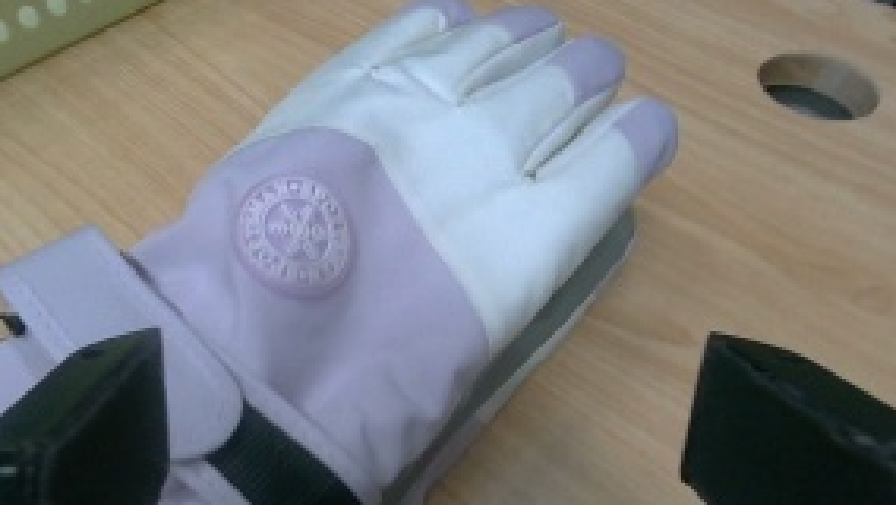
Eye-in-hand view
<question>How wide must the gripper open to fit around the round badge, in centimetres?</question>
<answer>2.5 centimetres</answer>
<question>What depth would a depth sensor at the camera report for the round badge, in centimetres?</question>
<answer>15.4 centimetres</answer>
